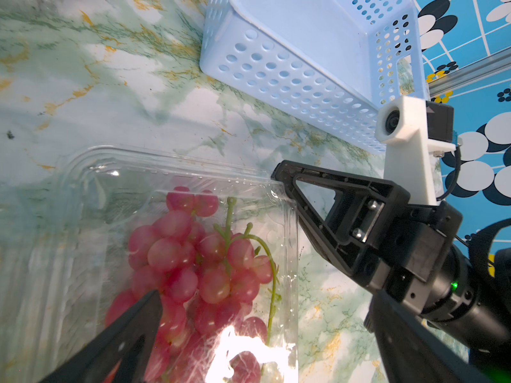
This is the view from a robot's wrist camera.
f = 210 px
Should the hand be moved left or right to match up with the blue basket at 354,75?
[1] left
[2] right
[2] right
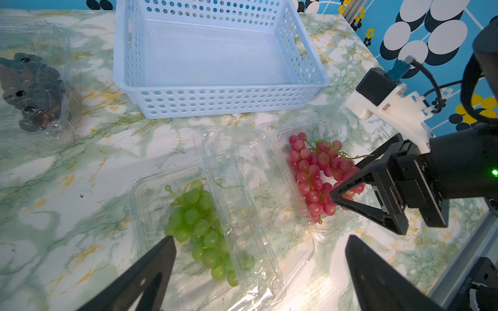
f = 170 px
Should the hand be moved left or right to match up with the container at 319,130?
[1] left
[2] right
[2] right
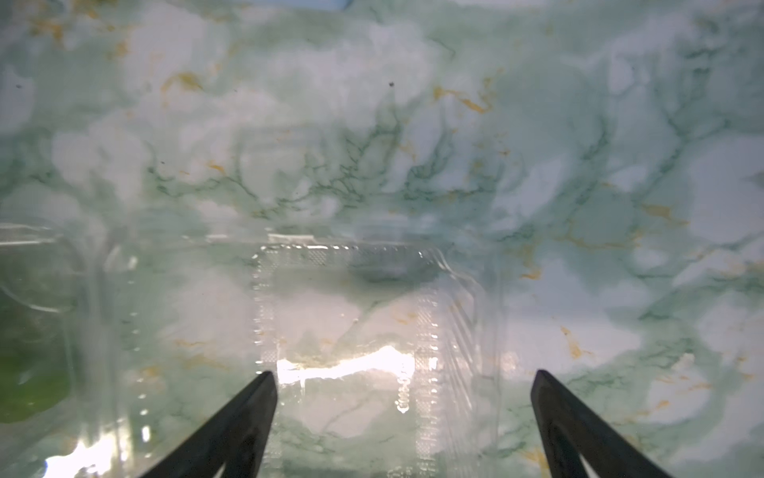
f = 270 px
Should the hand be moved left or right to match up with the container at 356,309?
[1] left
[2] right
[1] left
